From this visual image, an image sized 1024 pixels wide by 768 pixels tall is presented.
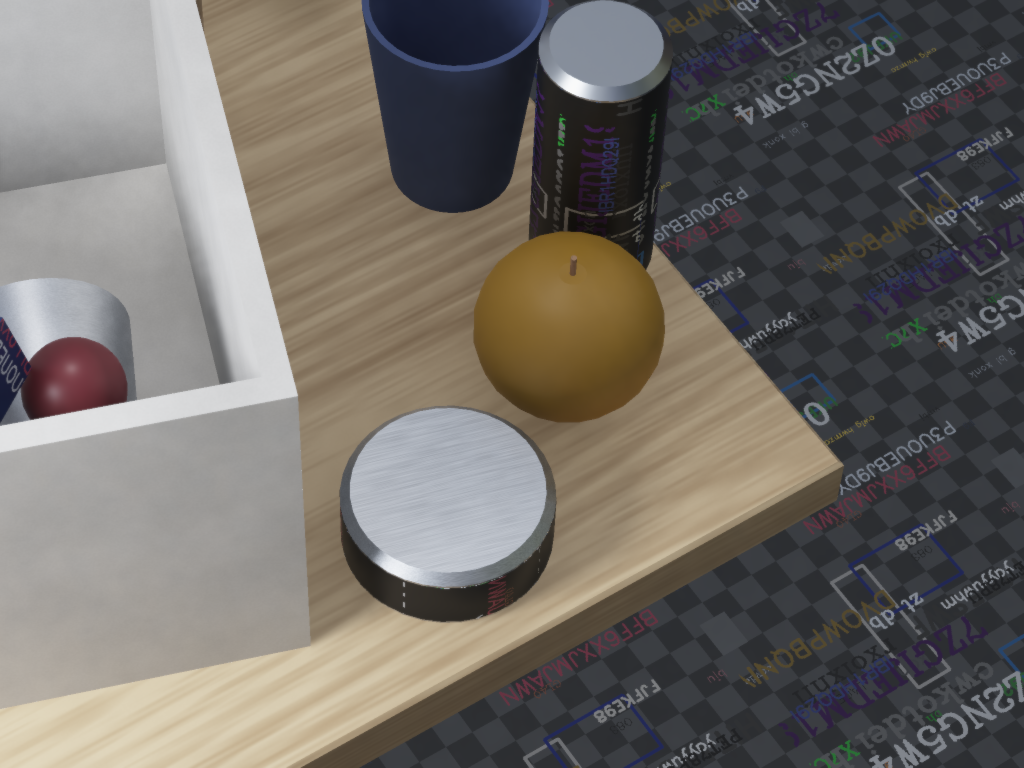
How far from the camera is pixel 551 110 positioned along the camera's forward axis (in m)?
1.213

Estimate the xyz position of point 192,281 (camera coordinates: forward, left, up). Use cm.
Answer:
(129.6, 13.5, 4.3)

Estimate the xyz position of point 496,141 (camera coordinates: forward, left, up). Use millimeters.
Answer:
(1287, 6, 102)

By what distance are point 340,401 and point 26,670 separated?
0.185 meters

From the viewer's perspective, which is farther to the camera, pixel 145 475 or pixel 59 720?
pixel 59 720

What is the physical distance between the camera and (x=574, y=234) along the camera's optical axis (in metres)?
1.238

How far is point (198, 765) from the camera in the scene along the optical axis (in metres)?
1.167

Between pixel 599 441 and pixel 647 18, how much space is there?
175mm

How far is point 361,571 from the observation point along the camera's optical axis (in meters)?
1.201

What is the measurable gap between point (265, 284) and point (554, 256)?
0.566 feet

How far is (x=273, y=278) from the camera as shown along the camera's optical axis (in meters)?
1.302

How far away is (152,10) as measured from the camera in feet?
4.078

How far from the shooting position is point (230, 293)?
1.126 metres

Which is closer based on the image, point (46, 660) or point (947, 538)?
point (46, 660)

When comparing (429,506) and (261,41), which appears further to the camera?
(261,41)

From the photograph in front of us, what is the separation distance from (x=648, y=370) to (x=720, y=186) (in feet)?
3.573

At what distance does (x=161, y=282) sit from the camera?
1.295 meters

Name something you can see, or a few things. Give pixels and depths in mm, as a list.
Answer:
- ball (72, 378): 1133 mm
- can (600, 124): 1205 mm
